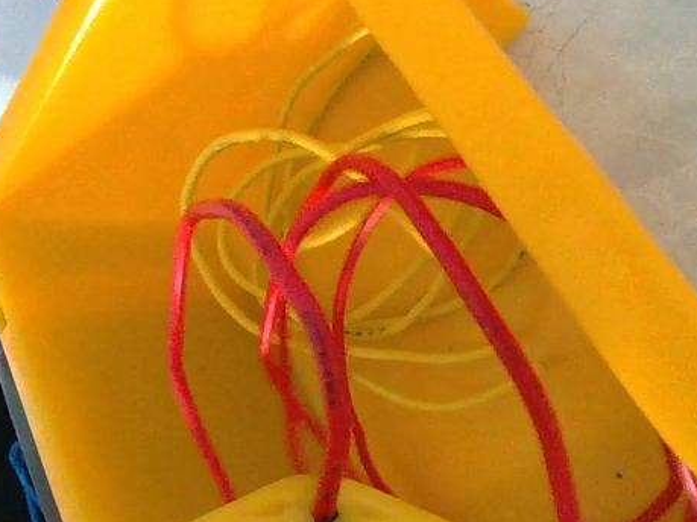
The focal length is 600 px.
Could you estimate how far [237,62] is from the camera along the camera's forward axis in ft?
0.445

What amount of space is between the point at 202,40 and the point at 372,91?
49 millimetres

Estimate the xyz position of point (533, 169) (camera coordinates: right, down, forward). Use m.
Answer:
(0.019, -0.009, 0.063)

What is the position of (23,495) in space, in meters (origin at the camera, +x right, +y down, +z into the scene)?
(-0.124, 0.090, 0.216)

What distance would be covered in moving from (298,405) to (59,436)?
6.3 cm

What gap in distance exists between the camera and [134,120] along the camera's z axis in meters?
0.134

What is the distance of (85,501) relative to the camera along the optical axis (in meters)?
0.119

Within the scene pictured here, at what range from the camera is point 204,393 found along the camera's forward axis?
15.2 centimetres

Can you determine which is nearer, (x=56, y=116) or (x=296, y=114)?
(x=56, y=116)

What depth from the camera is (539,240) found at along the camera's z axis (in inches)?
2.47

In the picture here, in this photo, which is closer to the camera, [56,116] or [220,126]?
[56,116]

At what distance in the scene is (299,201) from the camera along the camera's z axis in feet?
0.548

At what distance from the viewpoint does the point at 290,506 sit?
79 mm

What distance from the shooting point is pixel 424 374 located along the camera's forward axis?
151mm

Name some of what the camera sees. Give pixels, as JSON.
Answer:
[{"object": "red wire", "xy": [337, 422]}]

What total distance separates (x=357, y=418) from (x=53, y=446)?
0.255 ft

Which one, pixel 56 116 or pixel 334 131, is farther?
pixel 334 131
